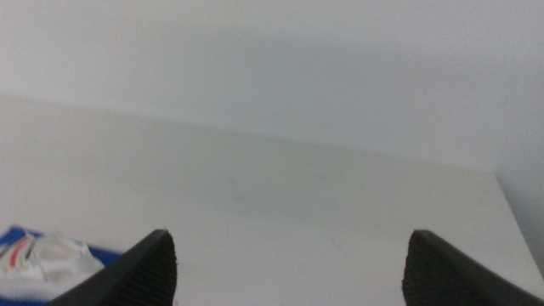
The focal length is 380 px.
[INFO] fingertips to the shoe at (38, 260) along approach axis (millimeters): 212
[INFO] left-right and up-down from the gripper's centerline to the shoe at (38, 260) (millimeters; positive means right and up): -232, -154
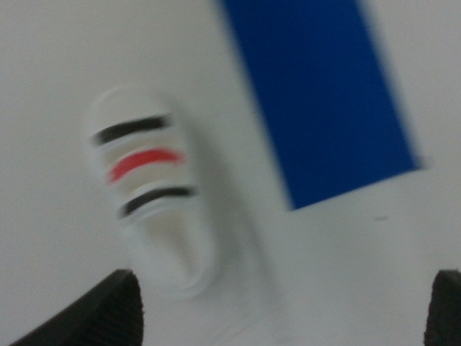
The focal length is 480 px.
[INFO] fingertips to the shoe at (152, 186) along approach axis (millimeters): 121
